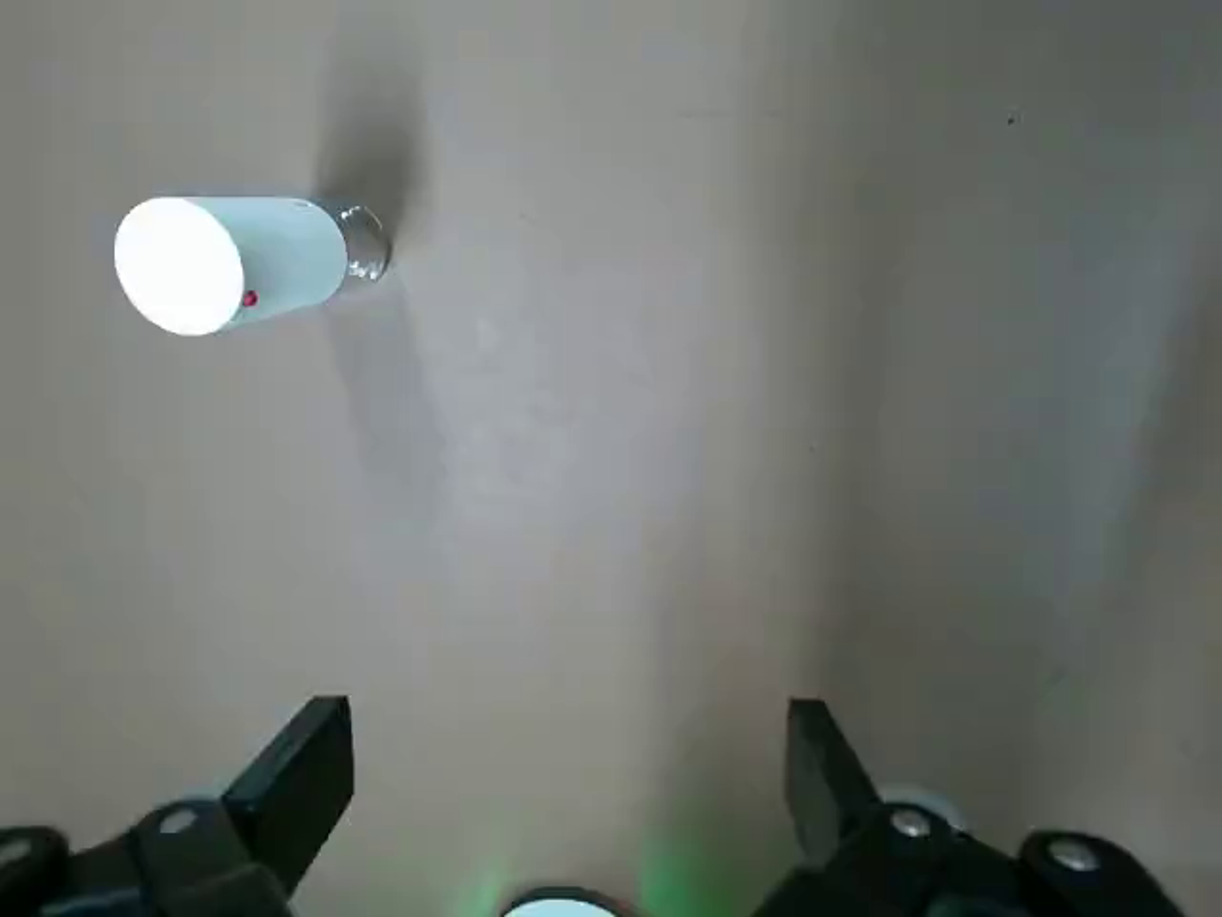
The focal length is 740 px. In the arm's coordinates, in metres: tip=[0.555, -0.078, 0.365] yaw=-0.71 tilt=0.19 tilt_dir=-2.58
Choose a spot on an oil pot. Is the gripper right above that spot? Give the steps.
Oil pot: at (239, 262)
Going straight down, the gripper lands at: (642, 376)
Error right in the image ≈ -0.171 m
Error up in the image ≈ 0.084 m
Image right, in the arm's axes = (cos(yaw), sin(yaw)) = (cos(-0.71), sin(-0.71)) = (0.758, -0.652)
Image up, in the arm's axes = (-sin(yaw), cos(yaw)) = (0.652, 0.758)
Move = error right × image right + error up × image up = -0.171 × (0.758, -0.652) + 0.084 × (0.652, 0.758) = (-0.075, 0.175) m
New position = tip + move = (0.555, -0.078) + (-0.075, 0.175) = (0.480, 0.097) m
Length of the move = √((-0.075)² + 0.175²) = 0.190 m
Lined up (within 0.02 m)? 0.190 ≥ 0.02, so no
